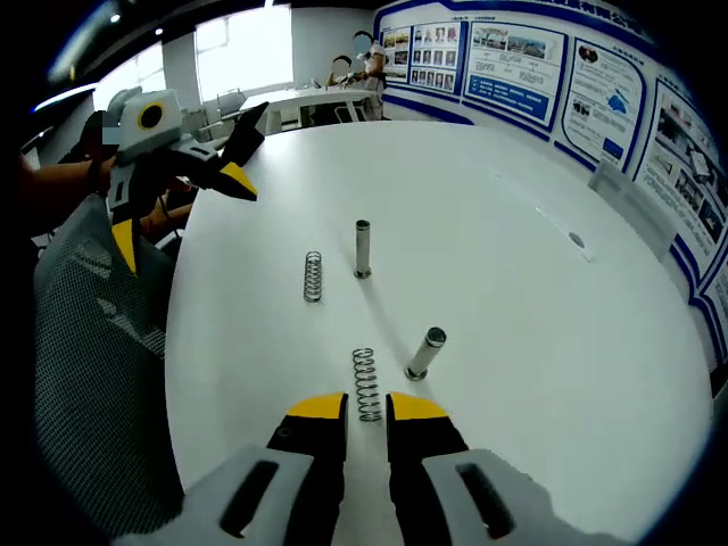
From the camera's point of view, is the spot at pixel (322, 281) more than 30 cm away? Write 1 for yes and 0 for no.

0

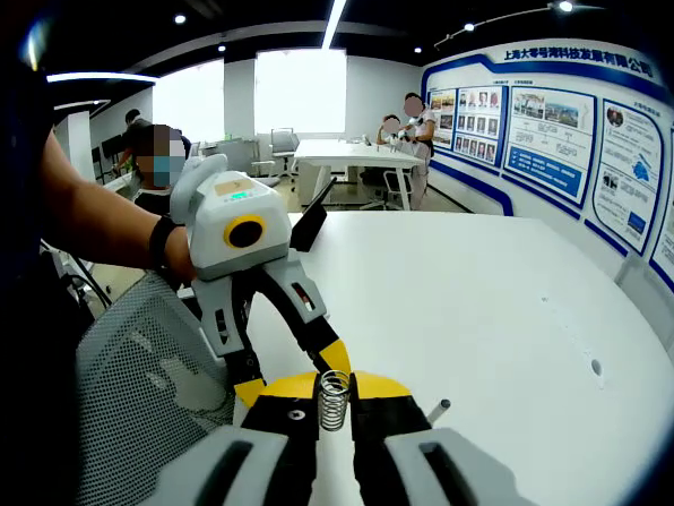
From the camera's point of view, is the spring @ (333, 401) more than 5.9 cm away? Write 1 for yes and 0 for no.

1

